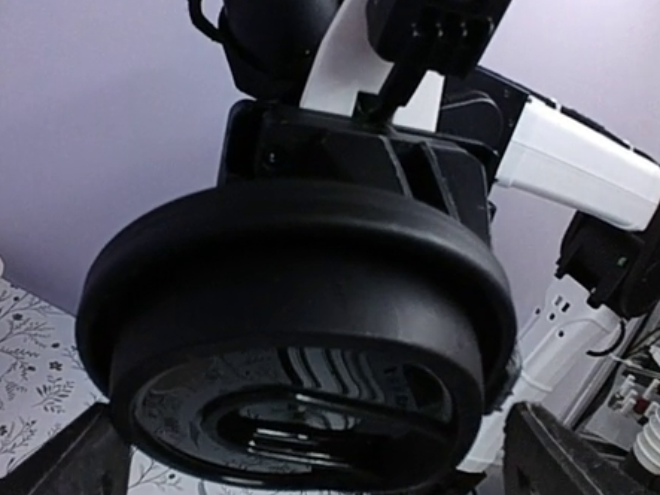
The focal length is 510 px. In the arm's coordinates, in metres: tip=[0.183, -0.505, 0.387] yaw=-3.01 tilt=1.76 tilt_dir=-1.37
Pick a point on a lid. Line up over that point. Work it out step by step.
Lid: at (289, 319)
Spot straight below the gripper: (316, 435)
Gap right in the image: about -0.016 m
Gap up in the image: about -0.019 m, after correcting for the viewing angle (in raw pixels, the point is above the landing spot)
Image right, in the arm's axes = (cos(yaw), sin(yaw)) = (cos(-3.01), sin(-3.01)) = (-0.991, -0.131)
Image up, in the arm's axes = (-sin(yaw), cos(yaw)) = (0.131, -0.991)
Move = gap right * image right + gap up * image up = -0.016 * (-0.991, -0.131) + (-0.019) * (0.131, -0.991) = (0.013, 0.021) m
New position = tip + move = (0.183, -0.505) + (0.013, 0.021) = (0.196, -0.484) m
Length of the move = sqrt(0.013^2 + 0.021^2) = 0.025 m
Lined up to begin with (within 0.02 m)? 0.025 >= 0.02, so no
